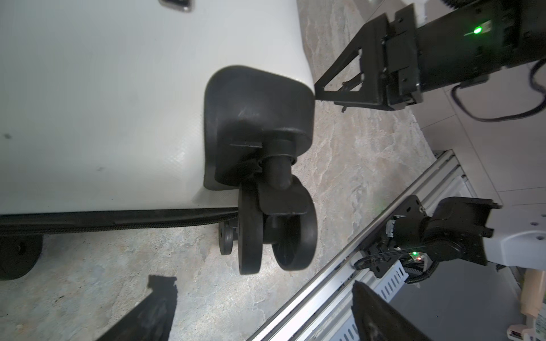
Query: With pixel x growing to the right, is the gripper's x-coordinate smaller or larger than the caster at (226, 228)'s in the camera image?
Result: larger
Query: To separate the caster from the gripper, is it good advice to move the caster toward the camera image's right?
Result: no
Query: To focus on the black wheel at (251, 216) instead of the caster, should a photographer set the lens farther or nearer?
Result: nearer
